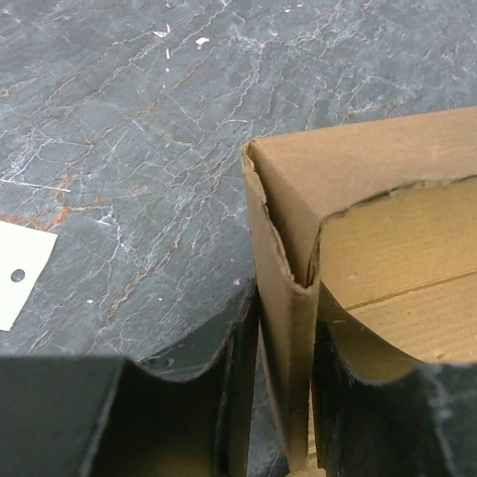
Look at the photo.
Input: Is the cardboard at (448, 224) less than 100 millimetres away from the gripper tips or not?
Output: Yes.
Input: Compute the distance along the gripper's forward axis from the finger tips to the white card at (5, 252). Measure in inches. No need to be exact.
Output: About 1 inch along the axis.
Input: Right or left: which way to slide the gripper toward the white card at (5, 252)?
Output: Left.
